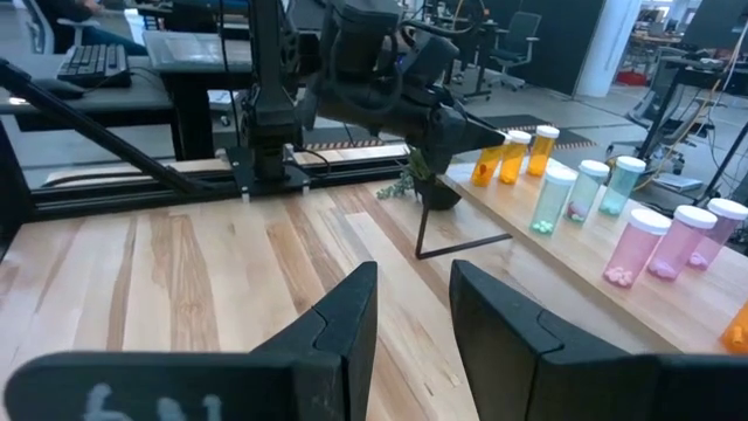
Operator: Moving the white cap at <694, 216> away from the photo's centre by pulling: which side is the puller on, right or left?
Robot: right
Operator: With x increasing rightward, is the step dx from the image centre to the white cap at <694, 216> positive?
Robot: yes
